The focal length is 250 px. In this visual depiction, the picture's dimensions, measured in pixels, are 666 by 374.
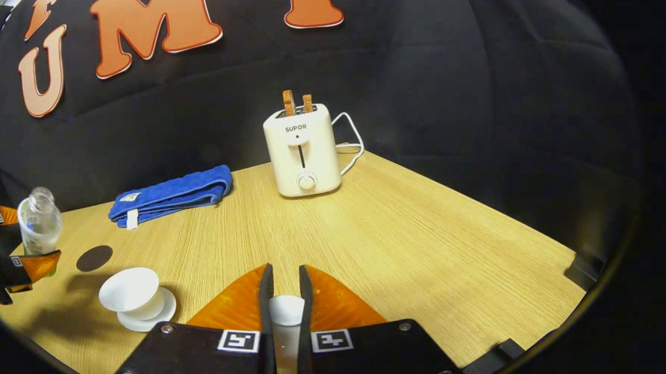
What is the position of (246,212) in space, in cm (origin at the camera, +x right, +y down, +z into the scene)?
(-15.7, 5.6, 42.2)

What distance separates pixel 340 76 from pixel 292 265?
0.56 meters

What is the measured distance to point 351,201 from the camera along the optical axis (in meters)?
0.41

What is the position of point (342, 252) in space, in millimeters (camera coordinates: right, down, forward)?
(14, 92, 288)

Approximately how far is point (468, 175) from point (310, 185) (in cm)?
50.5

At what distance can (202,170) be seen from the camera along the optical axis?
0.60 metres

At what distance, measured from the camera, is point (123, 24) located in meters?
0.28

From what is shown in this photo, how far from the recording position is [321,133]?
39.7 centimetres

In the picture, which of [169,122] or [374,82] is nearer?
[169,122]

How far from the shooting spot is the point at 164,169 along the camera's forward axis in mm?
554

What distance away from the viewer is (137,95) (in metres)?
0.42

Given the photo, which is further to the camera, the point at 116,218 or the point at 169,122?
the point at 169,122

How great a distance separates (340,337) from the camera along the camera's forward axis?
7.3 cm

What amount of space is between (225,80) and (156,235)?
0.44 meters

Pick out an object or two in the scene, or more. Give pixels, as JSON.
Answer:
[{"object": "white lid", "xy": [287, 310]}]

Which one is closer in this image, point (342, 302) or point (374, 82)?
point (342, 302)

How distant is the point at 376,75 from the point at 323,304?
2.256ft

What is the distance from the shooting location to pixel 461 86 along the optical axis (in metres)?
0.53
